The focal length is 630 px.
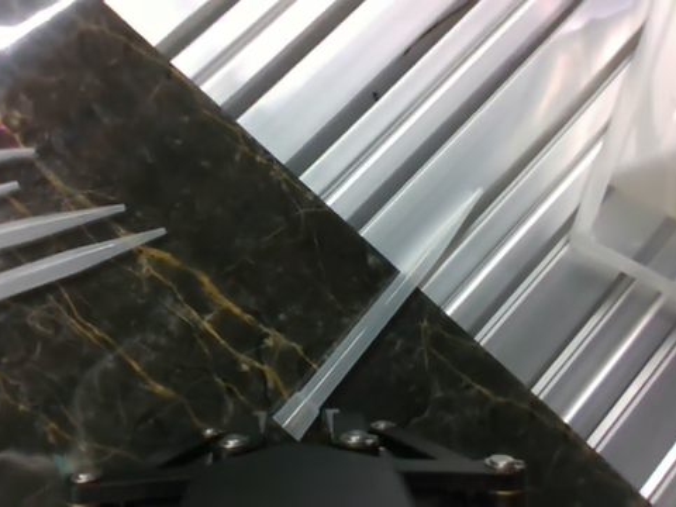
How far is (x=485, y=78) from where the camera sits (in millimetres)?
330

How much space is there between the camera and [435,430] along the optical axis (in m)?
0.303

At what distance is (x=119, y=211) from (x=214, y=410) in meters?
0.097

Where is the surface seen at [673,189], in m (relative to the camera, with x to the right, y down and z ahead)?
(0.164, -0.031, 0.322)

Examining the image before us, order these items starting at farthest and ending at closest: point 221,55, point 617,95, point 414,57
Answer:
1. point 617,95
2. point 414,57
3. point 221,55

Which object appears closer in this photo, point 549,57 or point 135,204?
point 135,204

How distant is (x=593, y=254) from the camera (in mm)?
335

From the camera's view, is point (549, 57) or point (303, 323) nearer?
point (303, 323)

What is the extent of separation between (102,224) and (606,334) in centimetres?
25.2

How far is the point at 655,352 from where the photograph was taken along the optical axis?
340mm

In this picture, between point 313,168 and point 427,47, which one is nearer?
point 313,168

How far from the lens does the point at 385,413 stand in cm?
29.8

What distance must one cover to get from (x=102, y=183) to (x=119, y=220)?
0.018 m

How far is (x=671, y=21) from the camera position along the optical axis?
1.091ft

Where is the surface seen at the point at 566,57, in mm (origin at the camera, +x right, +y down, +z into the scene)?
(121, -104, 343)

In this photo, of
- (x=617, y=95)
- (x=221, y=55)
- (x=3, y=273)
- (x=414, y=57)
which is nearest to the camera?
(x=3, y=273)

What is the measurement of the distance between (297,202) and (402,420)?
11.3cm

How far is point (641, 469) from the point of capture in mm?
330

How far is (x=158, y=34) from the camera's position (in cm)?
28.8

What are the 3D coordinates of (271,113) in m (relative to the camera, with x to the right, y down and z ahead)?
(-0.032, -0.066, 0.298)

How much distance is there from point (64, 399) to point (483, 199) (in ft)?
0.709

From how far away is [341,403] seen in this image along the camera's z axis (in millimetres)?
293

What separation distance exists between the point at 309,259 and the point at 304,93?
8.0 centimetres
